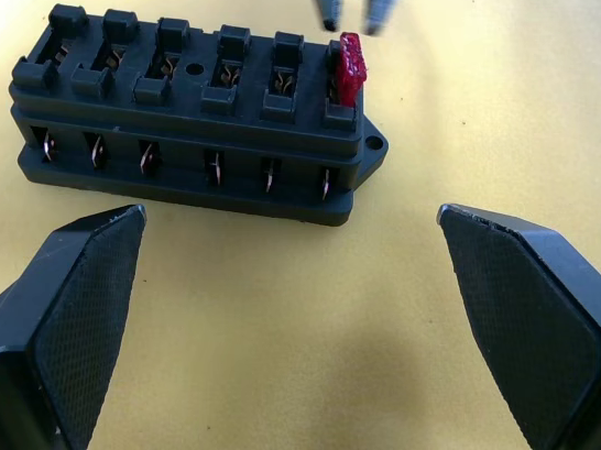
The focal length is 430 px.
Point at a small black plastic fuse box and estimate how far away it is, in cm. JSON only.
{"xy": [226, 119], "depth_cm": 11.1}
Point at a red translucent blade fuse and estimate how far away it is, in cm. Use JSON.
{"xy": [351, 70], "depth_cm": 10.9}
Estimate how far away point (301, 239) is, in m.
0.124
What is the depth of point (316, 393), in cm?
10.0
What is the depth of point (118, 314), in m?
0.083
